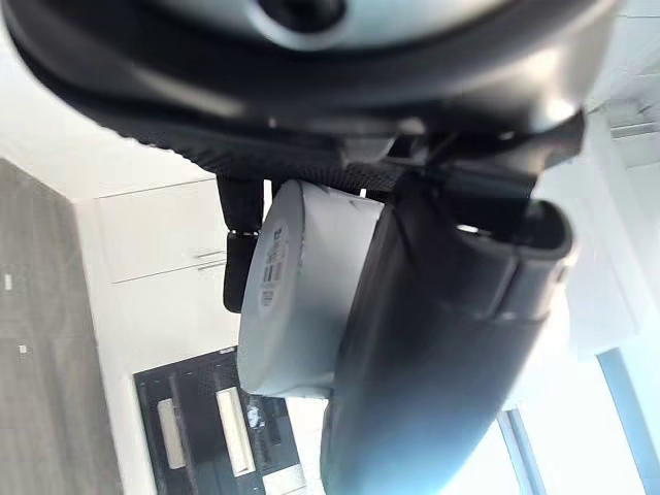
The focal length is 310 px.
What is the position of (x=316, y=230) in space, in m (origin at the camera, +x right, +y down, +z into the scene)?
(-0.007, -0.008, 0.081)

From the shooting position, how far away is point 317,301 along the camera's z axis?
0.254 feet

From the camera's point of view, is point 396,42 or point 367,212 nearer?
point 396,42

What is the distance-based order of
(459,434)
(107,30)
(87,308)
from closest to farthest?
(107,30), (459,434), (87,308)

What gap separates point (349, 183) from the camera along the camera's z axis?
0.098 meters

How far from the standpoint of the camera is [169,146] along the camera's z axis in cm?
6.3

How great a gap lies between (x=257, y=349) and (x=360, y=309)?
0.040 meters

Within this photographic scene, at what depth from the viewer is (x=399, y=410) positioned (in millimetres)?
61

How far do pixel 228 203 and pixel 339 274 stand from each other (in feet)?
0.243

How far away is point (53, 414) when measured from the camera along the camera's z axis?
1.013 metres

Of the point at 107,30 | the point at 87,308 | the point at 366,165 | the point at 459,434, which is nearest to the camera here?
the point at 107,30

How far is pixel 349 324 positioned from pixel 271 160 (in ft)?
0.134

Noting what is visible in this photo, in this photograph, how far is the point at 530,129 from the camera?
2.02 inches

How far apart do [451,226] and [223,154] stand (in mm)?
49

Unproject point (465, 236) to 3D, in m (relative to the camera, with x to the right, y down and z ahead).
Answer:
(0.018, -0.004, 0.047)

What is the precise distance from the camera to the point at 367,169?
88mm

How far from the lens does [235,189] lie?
0.125m

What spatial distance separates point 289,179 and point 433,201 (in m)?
0.060

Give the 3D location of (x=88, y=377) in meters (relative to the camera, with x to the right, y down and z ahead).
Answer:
(-0.992, 0.456, 1.214)

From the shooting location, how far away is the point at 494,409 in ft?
0.197

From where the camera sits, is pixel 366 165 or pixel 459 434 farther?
pixel 366 165
